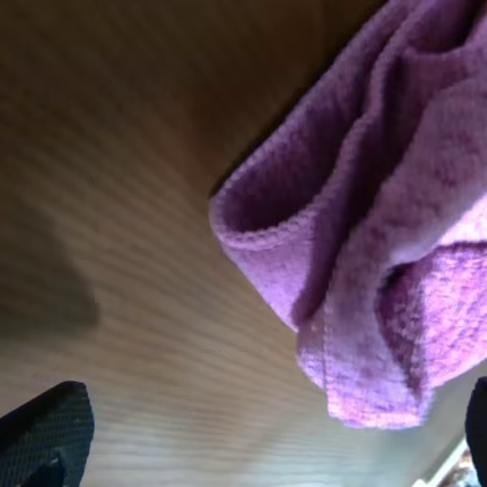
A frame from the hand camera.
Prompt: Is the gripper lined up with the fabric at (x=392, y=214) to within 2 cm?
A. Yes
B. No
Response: B. No

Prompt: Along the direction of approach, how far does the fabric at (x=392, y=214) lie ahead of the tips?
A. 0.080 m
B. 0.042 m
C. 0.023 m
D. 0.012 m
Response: D. 0.012 m

